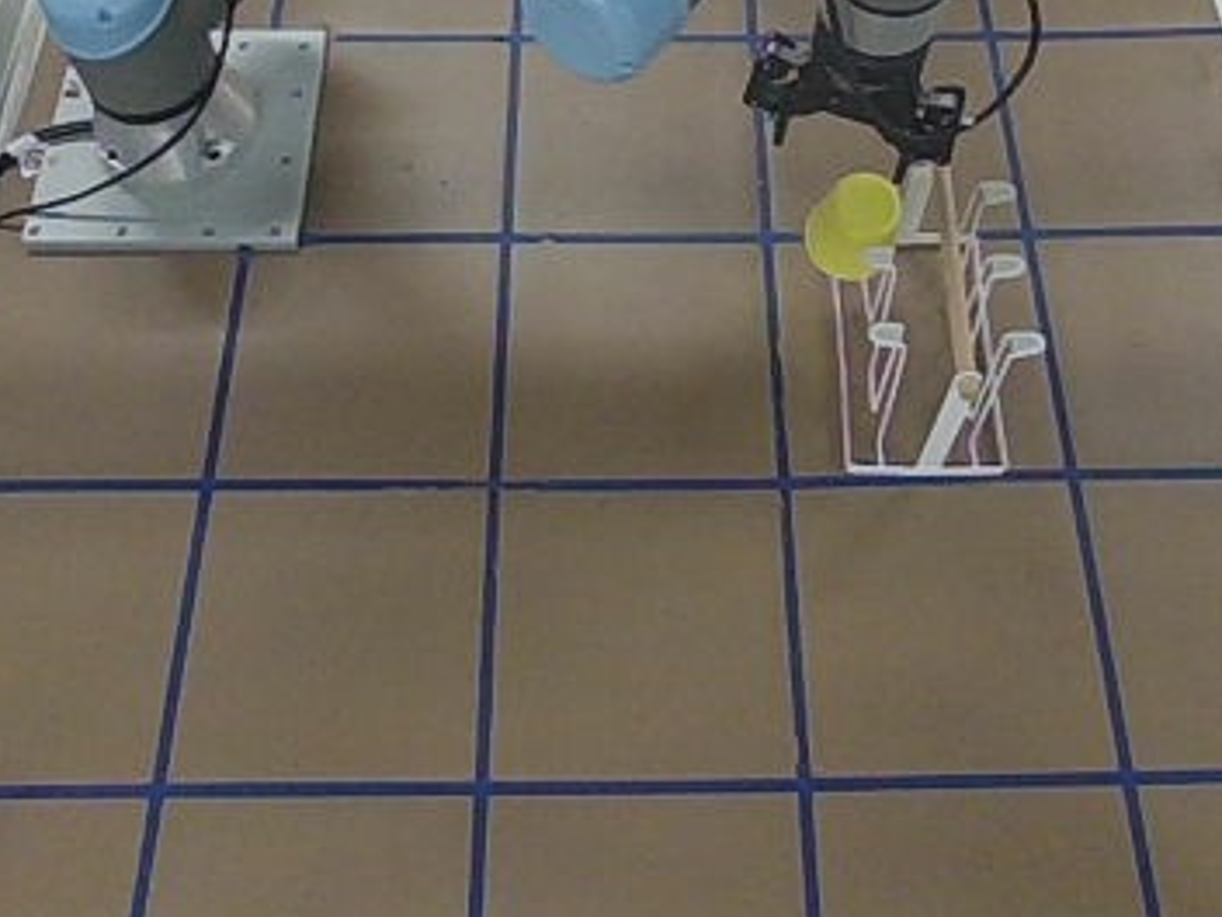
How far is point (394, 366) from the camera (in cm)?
111.6
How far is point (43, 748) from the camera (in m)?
0.96
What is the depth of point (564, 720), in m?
0.97
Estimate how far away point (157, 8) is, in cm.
103.1
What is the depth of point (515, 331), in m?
1.13
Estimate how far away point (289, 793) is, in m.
0.95
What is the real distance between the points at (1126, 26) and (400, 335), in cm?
79.0
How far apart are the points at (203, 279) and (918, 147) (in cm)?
65.3
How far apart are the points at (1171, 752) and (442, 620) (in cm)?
55.9
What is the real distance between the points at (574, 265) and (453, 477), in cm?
22.4
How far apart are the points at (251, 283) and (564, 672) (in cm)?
45.4
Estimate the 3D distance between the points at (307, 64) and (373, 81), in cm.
6.6
